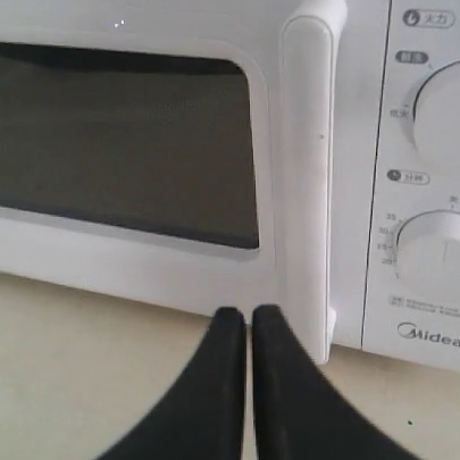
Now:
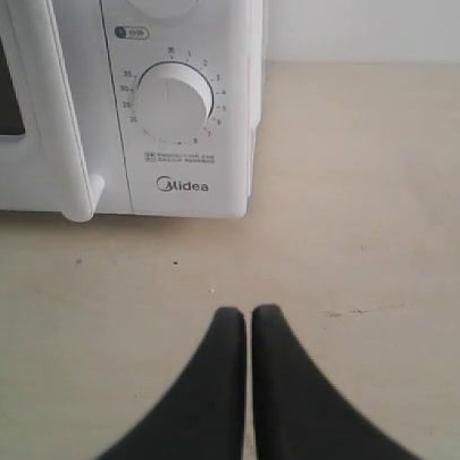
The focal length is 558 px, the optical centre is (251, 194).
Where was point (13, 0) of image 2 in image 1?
[289, 149]
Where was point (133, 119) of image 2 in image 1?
[385, 261]
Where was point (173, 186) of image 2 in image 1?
[417, 335]
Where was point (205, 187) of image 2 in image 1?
[457, 343]
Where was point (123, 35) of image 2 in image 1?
[396, 178]
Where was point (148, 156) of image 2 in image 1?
[394, 299]
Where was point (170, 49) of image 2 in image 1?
[453, 198]
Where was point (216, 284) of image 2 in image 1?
out of view
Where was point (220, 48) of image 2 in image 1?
out of view
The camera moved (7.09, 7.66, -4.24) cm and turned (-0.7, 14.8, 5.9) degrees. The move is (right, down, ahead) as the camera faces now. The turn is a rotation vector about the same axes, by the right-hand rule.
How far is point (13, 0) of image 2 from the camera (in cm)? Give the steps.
Match in image 1: (289, 149)
Lens distortion: small
With the camera's turn undone = (289, 149) rotated by (0.7, -14.8, -5.9) degrees = (138, 145)
Parallax in y = 145 − 0 = 145 px
Pixels from centre = 145 − 194 = -49 px
Depth = (focal length × move down − pixels from centre × move ahead) ÷ parallax = (558 × 7.66 − (-49) × (-4.24)) ÷ 145 = (4274.28 − 207.76) ÷ 145 = 4066.52 ÷ 145 = 28.0 cm
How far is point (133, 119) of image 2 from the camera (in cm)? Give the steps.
Match in image 1: (385, 261)
Lens distortion: small
With the camera's turn undone = (385, 261) rotated by (0.7, -14.8, -5.9) degrees = (244, 246)
Parallax in y = 246 − 119 = 127 px
Pixels from centre = 246 − 194 = 52 px
Depth = (focal length × move down − pixels from centre × move ahead) ÷ parallax = (558 × 7.66 − 52 × (-4.24)) ÷ 127 = (4274.28 − (-220.48)) ÷ 127 = 4494.76 ÷ 127 = 35.4 cm
